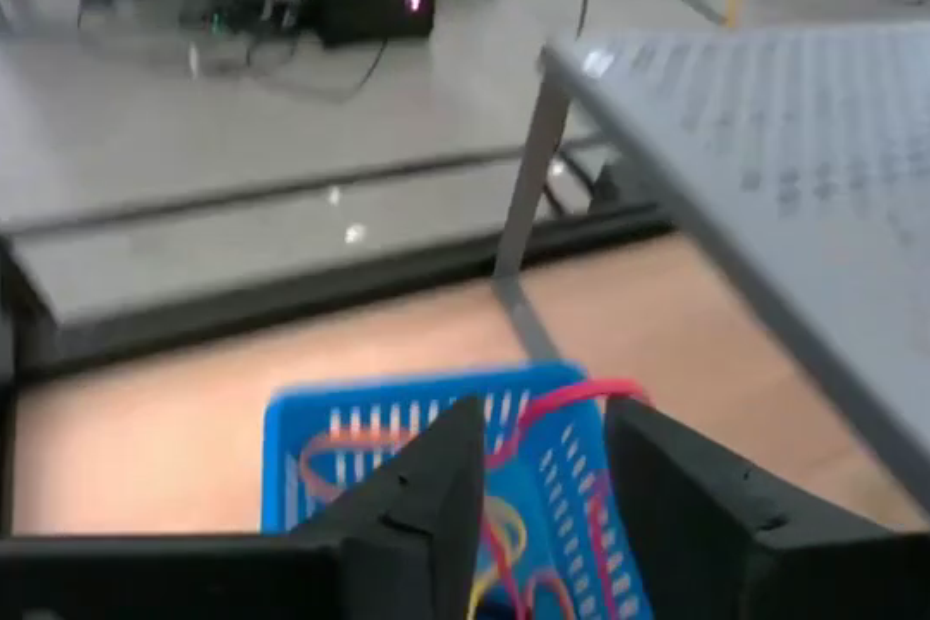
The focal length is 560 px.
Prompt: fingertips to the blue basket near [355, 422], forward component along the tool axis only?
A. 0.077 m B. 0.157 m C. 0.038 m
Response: A

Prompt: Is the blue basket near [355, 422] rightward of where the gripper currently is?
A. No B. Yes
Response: A

